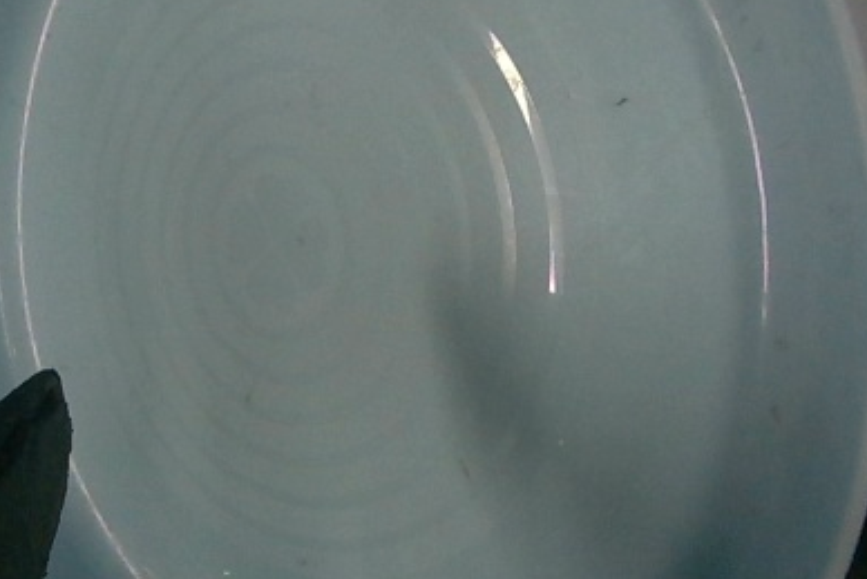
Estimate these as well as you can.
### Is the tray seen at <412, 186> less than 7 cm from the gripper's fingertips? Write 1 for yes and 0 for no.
1

